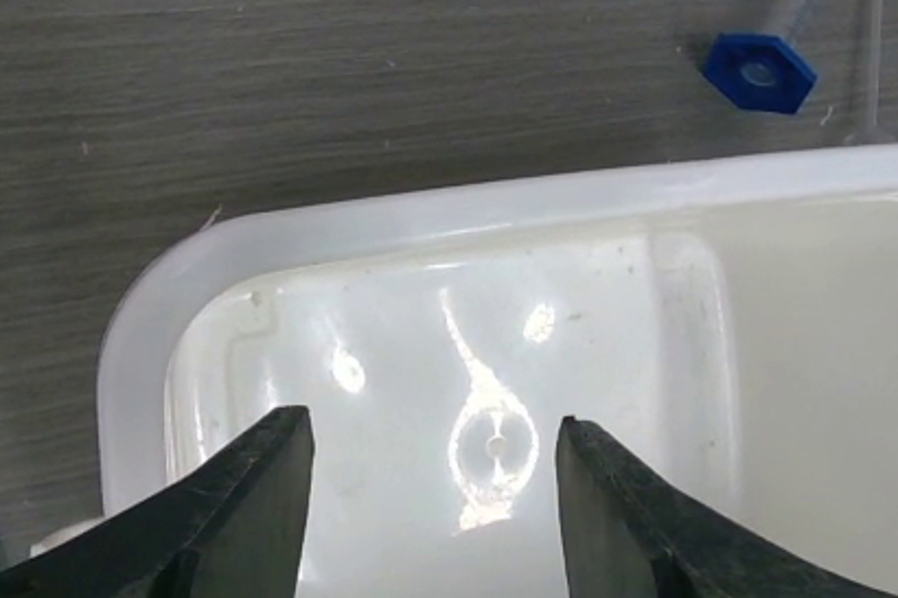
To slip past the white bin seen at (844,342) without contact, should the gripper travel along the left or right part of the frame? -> left
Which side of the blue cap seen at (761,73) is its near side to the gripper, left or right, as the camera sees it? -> left
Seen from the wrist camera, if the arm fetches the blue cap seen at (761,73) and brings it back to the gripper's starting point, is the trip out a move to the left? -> no
